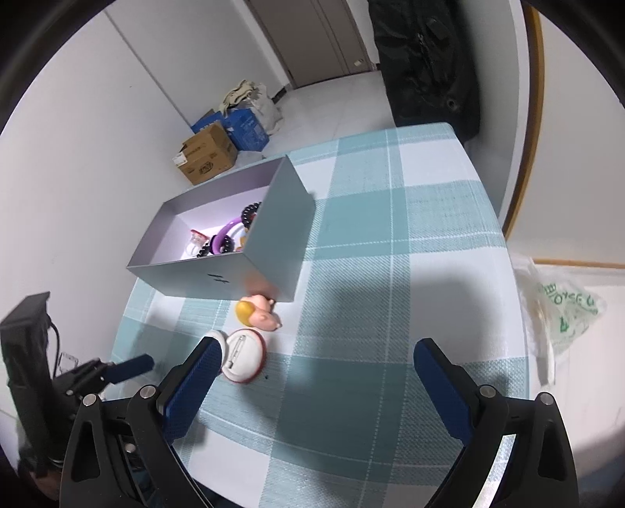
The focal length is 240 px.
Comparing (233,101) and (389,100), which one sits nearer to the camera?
(389,100)

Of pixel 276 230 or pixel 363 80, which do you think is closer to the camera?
pixel 276 230

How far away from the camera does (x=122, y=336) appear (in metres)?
0.241

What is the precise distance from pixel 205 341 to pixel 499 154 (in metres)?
0.416

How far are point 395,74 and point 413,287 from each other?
1.212ft

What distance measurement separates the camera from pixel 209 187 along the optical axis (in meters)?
0.214

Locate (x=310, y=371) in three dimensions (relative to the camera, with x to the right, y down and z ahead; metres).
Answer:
(-0.005, 0.063, 0.141)

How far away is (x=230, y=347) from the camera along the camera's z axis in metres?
0.170

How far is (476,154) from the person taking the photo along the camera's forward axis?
1.228 ft

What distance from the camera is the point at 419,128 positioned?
0.234 meters

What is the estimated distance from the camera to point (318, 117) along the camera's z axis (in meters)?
1.324

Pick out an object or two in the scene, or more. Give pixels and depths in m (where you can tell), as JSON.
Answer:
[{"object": "figurine", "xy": [258, 313], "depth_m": 0.158}, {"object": "box", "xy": [281, 235], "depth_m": 0.163}, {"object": "red-topped ring", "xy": [197, 237]}, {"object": "plastic bag", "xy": [563, 313]}, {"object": "black bag", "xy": [426, 63]}]

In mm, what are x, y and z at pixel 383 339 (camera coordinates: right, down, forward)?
(38, 41, 136)

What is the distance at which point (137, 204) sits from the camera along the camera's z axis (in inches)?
34.20

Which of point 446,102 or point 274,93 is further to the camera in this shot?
point 274,93

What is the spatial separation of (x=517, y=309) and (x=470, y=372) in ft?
0.161

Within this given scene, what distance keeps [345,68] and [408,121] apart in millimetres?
2135

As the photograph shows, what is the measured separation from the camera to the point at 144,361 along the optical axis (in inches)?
7.09
